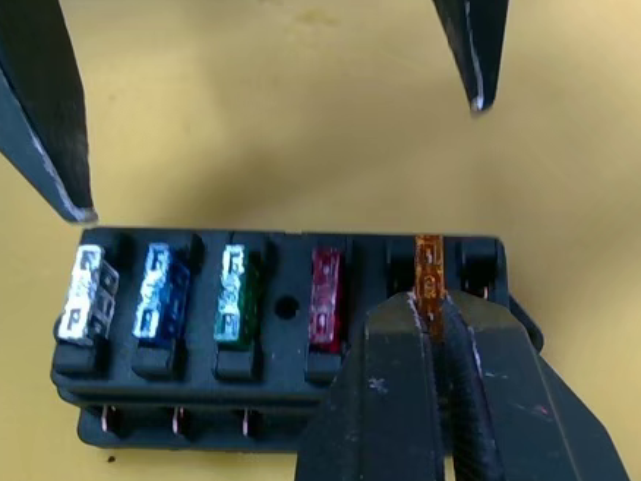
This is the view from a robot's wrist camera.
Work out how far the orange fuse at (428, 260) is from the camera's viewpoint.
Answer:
about 0.104 meters
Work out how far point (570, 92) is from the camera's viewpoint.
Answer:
about 0.160 meters
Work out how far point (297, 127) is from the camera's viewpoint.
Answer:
about 0.162 meters
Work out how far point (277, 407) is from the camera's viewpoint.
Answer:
about 0.110 meters
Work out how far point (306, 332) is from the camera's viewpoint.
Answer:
about 0.109 meters
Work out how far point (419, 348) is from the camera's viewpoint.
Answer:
about 0.072 meters
